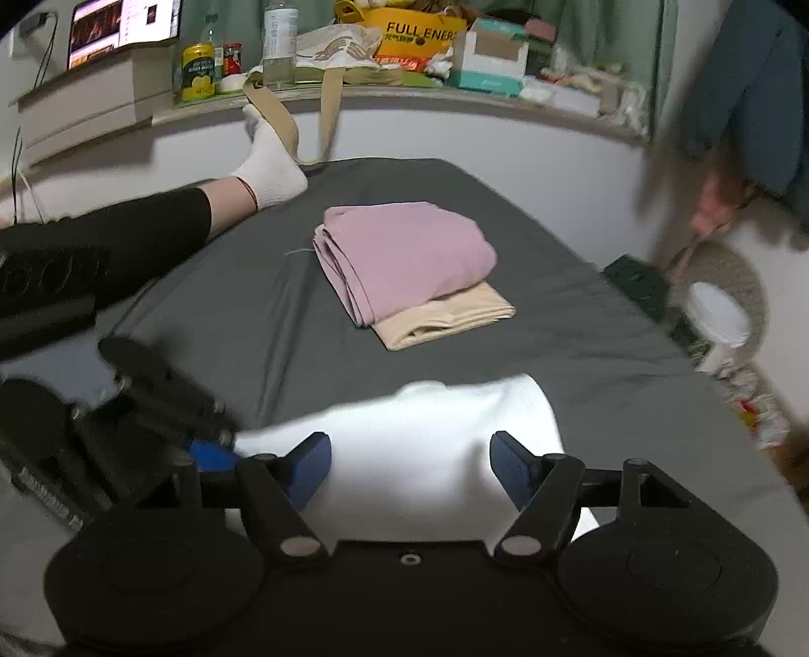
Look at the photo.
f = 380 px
What is the camera-frame offset (left/right, up/down, forward/back) of the white sock near column 271, row 174 relative to the pink garment near column 392, row 259? Measure in cm. Positive means right and down and forward.
-19, -17, 14
Looking at the gripper camera image, is the pink garment near column 392, row 259 wider than 7.6 centimetres? Yes or no?
yes
